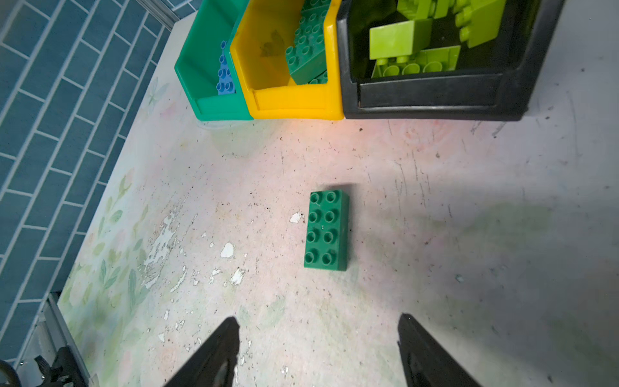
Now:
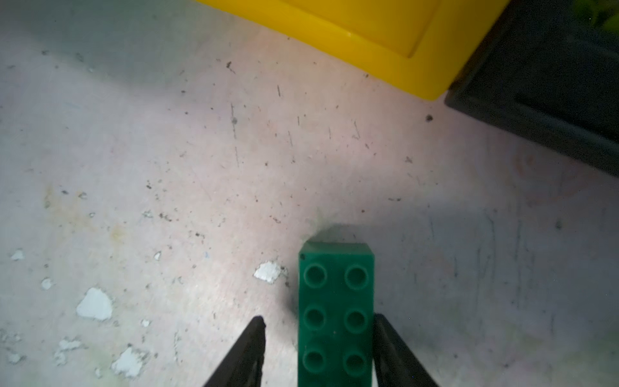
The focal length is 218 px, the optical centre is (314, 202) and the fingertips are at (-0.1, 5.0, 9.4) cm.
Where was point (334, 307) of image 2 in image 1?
[320, 211]
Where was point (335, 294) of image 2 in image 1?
[321, 205]
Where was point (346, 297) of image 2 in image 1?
[326, 206]
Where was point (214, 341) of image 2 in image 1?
[272, 258]
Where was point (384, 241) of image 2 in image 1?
[347, 189]
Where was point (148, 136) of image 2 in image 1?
[252, 174]
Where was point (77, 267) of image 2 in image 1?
[223, 234]
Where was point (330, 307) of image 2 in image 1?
[318, 211]
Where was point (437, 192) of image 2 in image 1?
[369, 159]
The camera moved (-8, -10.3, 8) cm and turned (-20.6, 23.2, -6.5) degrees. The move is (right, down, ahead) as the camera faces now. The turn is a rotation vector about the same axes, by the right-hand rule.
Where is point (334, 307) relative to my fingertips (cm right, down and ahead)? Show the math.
Same point in image 1: (320, 211)
Lens distortion: small
Without the rotation = (320, 211) rotated by (20.6, -23.2, 6.5) degrees = (228, 122)
Parallax in y = 122 − 307 = -185 px
Pixels from centre = 122 − 202 = -80 px
Depth = (focal length × move down − pixels from centre × move ahead) / parallax = (218 × (-10.3) − (-80) × 8) / (-185) = (-2245.4 − (-640)) / (-185) = -1605.4 / (-185) = 8.7 cm
Right of the camera ≈ 0.8 cm
Down from the camera ≈ 3.9 cm
Offset = (right, down, depth) − fingertips = (0.8, 3.9, 8.7) − (-0.1, 5.0, 9.4) = (0.9, -1.1, -0.7) cm
Would the fingertips close on that exact spot? maybe
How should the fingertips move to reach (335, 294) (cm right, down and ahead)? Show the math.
Same point in image 1: (321, 205)
Lens distortion: small
Without the rotation = (321, 205) rotated by (20.6, -23.2, 6.5) degrees = (230, 115)
Parallax in y = 115 − 294 = -179 px
Pixels from centre = 115 − 202 = -87 px
Depth = (focal length × move down − pixels from centre × move ahead) / parallax = (218 × (-10.3) − (-87) × 8) / (-179) = (-2245.4 − (-696)) / (-179) = -1549.4 / (-179) = 8.7 cm
Right of the camera ≈ 0.8 cm
Down from the camera ≈ 3.4 cm
Offset = (right, down, depth) − fingertips = (0.8, 3.4, 8.7) − (-0.1, 5.0, 9.4) = (0.9, -1.6, -0.7) cm
Would the fingertips close on that exact spot? no
